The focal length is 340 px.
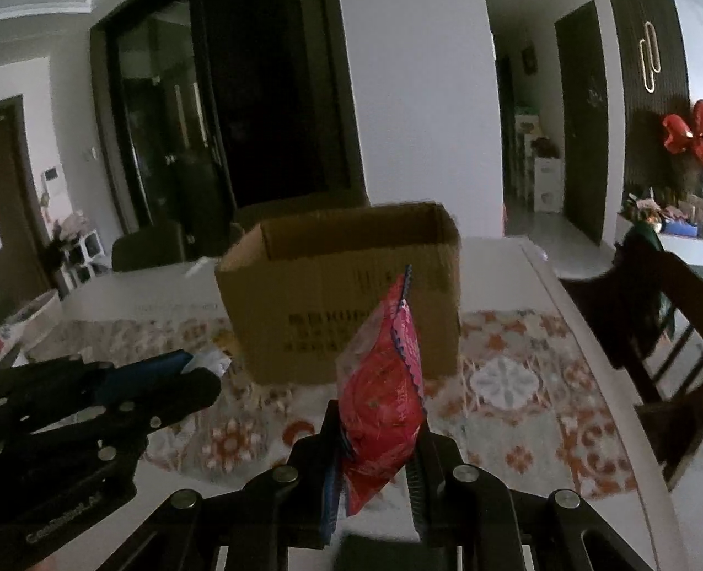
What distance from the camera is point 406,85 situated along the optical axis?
1197 mm

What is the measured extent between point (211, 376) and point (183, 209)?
1973 millimetres

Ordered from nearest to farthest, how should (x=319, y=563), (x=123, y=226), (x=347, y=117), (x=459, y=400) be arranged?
(x=319, y=563)
(x=459, y=400)
(x=347, y=117)
(x=123, y=226)

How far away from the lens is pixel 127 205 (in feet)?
5.778

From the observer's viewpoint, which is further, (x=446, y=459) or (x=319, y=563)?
(x=319, y=563)

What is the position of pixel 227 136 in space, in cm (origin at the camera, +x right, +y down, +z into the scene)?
(-64.3, -77.9, 156.2)

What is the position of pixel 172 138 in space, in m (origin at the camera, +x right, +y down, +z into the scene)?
(-1.014, -0.848, 1.600)

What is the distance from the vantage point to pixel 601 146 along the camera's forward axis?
1.986 metres

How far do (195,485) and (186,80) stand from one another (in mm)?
1891

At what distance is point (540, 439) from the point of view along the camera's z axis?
0.244 meters

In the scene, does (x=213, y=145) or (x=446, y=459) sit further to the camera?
(x=213, y=145)

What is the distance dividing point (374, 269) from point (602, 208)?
2.768 meters

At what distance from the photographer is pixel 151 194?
1.787 metres

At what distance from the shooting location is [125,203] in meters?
1.746

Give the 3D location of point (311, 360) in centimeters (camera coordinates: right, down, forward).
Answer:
(-4.2, 7.7, 34.5)

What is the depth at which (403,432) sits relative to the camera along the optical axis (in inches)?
3.27

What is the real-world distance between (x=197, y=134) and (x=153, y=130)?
34.6 centimetres

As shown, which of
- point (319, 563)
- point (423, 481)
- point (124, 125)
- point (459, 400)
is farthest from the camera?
point (124, 125)

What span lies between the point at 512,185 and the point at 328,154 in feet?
9.278

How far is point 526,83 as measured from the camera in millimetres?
3199

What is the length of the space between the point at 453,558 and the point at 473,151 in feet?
4.620

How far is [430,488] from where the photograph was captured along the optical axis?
0.071m

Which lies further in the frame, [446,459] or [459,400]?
[459,400]
